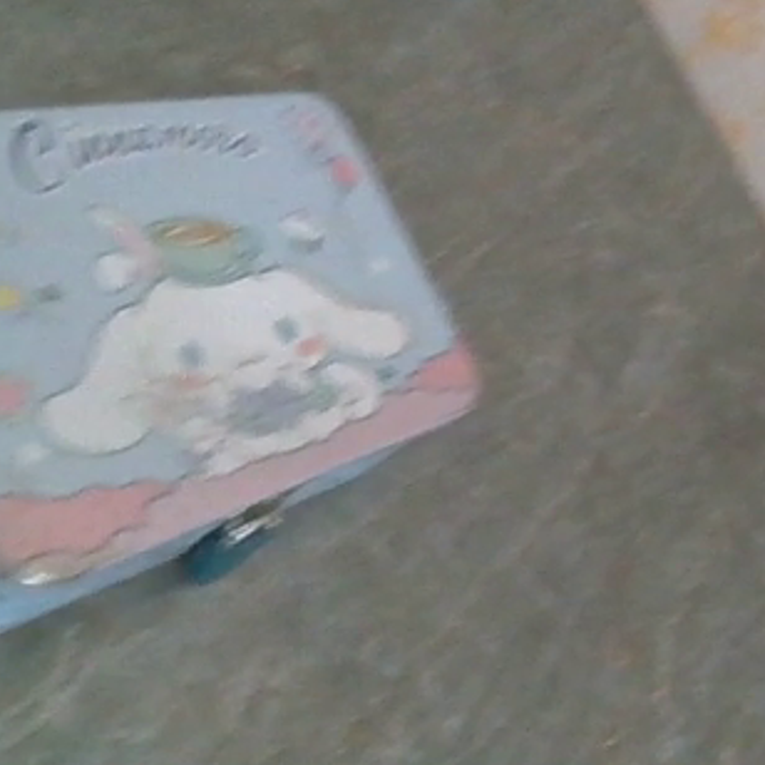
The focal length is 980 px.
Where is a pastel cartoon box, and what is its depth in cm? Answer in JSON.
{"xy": [100, 331], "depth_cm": 26.5}
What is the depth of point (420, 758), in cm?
36.5
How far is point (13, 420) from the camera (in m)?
0.241
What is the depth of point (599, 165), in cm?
59.0
